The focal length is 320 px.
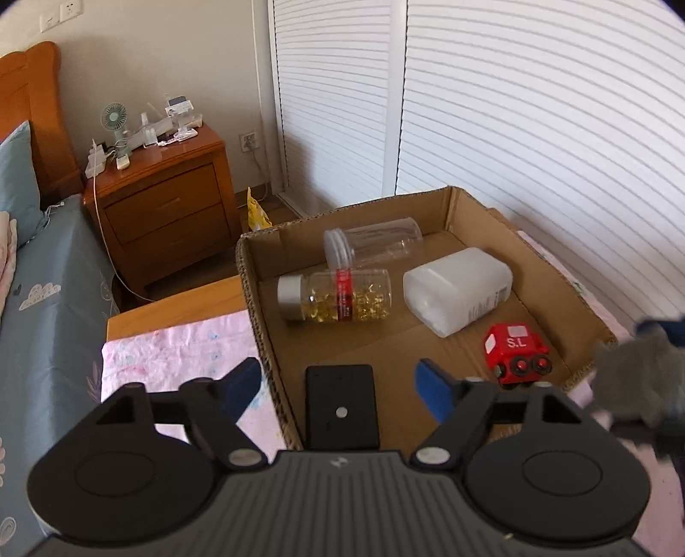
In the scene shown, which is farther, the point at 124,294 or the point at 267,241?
the point at 124,294

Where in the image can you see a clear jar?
(372,244)

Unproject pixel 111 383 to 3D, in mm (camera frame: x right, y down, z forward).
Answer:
(-224, 94, 245)

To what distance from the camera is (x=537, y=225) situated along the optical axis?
469mm

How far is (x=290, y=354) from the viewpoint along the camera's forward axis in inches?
10.17

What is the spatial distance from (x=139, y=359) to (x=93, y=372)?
0.360 m

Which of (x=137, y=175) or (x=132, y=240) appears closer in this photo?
(x=137, y=175)

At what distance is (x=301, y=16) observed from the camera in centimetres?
75.4

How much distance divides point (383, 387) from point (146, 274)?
1.014 meters

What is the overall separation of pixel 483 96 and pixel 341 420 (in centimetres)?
53.9

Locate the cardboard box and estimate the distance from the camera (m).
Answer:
(257, 308), 0.233 m

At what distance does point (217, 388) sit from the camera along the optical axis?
102 mm

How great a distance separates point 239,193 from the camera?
140.0 cm

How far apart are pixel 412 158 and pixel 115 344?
66.0cm

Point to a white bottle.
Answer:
(458, 289)

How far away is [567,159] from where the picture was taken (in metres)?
0.363

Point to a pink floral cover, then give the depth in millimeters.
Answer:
[180,342], 282 millimeters

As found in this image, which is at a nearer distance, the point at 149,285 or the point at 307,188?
the point at 149,285

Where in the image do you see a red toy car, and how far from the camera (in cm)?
(516, 353), 21.7 cm

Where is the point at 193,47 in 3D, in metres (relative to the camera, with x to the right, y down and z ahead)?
(-0.550, -0.908, 0.859)

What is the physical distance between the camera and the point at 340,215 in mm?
305

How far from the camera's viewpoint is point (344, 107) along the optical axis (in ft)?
2.690

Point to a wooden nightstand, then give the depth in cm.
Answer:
(162, 205), 84.9 cm
